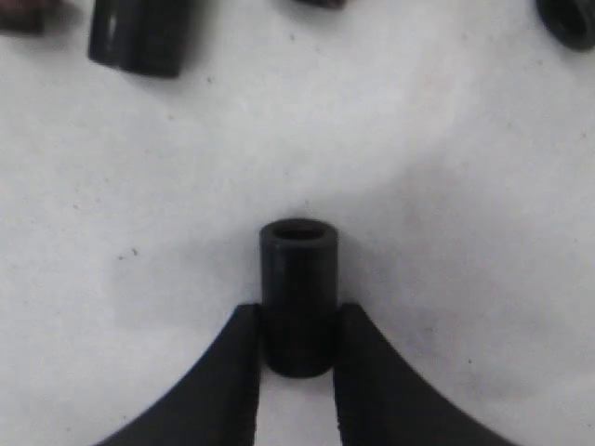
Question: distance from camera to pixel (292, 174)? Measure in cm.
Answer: I'd estimate 11.3 centimetres.

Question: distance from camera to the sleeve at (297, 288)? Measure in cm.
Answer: I'd estimate 10.2 centimetres.

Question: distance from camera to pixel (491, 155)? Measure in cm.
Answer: I'd estimate 11.2 centimetres.

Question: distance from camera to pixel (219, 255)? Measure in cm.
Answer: I'd estimate 11.9 centimetres.

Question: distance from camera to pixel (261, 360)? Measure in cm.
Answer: I'd estimate 9.3 centimetres.

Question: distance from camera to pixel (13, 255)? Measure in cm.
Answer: I'd estimate 11.8 centimetres.

